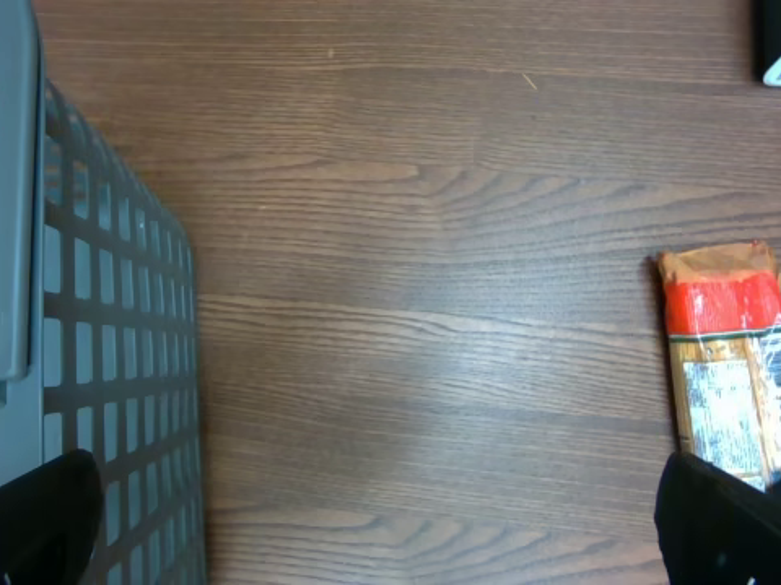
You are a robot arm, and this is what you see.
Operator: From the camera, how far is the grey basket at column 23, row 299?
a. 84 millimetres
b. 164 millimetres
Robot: b
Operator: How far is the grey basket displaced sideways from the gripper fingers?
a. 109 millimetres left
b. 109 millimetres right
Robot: a
